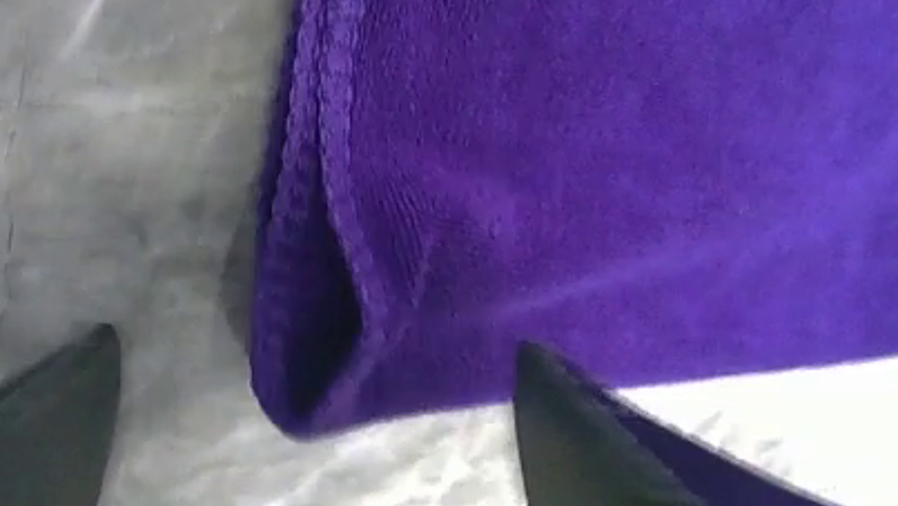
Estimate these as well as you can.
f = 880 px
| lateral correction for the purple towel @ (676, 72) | Right. |
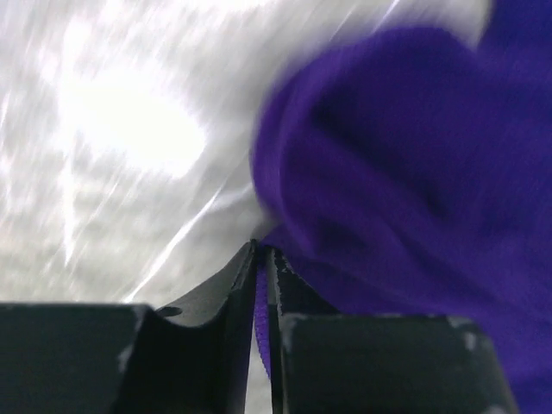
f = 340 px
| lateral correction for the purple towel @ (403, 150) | Right. |
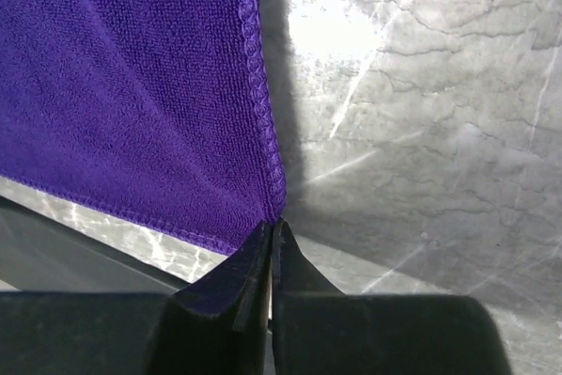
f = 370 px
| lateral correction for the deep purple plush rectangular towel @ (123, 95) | Left. |
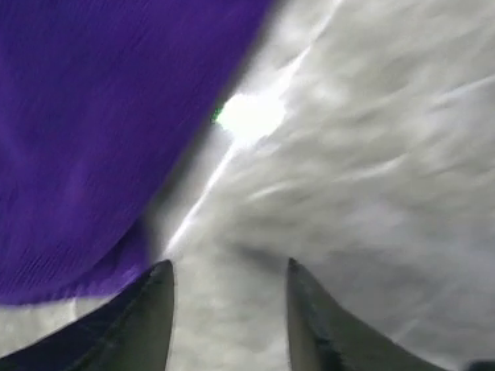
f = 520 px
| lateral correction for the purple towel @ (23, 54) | Left. |
